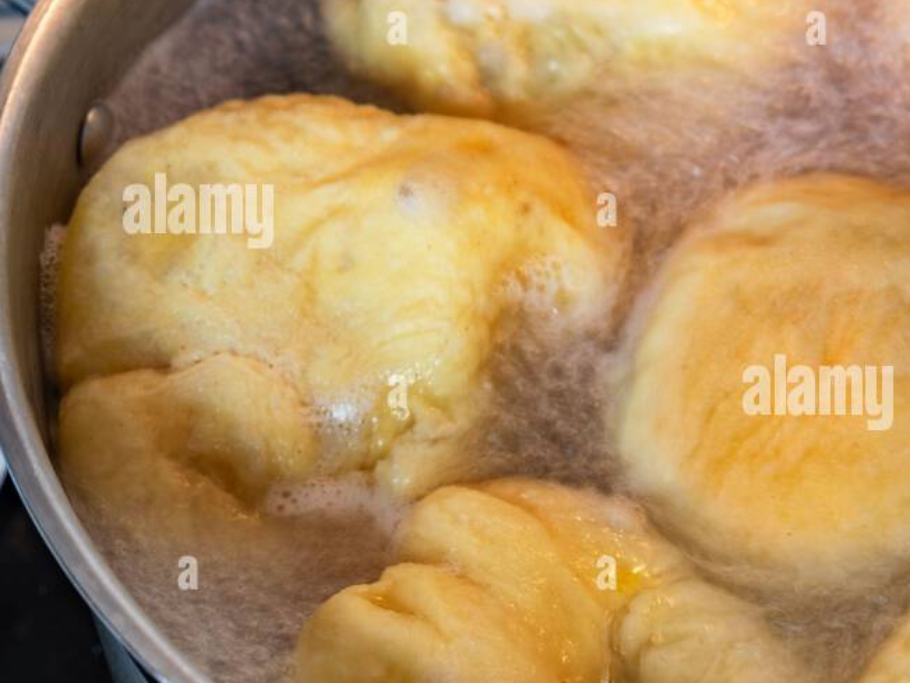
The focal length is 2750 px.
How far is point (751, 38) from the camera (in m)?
0.47
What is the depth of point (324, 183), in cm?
43.1
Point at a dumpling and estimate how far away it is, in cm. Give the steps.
Location: (310, 294)
Edge pixels: (60, 369), (588, 211)
Span in the image = sqrt((588 - 60)^2 + (369 - 211)^2) = 551 px
True span: about 8.5 cm
Depth = focal length * true span / span in the image = 2750 * 8.5 / 551 = 42.4 cm
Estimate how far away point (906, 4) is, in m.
0.48
